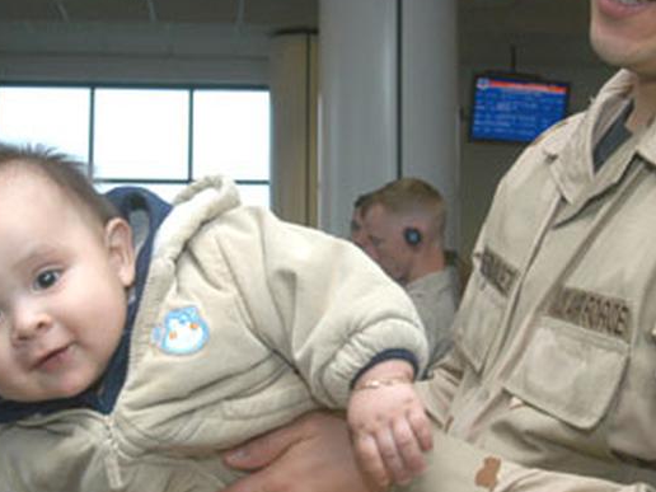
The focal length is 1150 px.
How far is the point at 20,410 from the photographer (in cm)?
140

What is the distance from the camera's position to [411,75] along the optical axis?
19.6 ft

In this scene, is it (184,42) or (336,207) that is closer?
(336,207)

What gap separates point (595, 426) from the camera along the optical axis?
115 cm

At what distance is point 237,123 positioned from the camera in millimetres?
13790

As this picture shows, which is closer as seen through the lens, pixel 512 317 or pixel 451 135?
pixel 512 317

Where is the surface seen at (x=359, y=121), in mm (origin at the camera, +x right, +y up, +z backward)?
(162, 649, -5994)

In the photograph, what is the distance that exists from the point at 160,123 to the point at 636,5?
12.8 meters

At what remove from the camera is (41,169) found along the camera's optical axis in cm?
143

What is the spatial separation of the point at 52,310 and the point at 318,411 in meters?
0.34

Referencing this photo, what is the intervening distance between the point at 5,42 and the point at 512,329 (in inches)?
479

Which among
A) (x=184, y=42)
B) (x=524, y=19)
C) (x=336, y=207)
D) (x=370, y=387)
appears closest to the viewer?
(x=370, y=387)

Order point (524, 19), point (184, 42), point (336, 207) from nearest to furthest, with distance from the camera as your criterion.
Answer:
1. point (336, 207)
2. point (524, 19)
3. point (184, 42)

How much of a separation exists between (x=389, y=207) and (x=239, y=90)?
378 inches

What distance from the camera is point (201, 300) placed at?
4.54ft

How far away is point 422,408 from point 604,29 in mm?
493

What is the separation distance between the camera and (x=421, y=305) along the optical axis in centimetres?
412

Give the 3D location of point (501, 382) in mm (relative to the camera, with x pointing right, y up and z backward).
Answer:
(197, -155, -1306)

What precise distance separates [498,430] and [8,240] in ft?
1.93

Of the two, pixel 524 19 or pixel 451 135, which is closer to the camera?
pixel 451 135

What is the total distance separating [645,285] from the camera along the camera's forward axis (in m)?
1.14

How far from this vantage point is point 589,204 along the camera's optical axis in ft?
4.31

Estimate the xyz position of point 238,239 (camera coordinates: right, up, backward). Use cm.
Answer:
(-11, 1, -143)
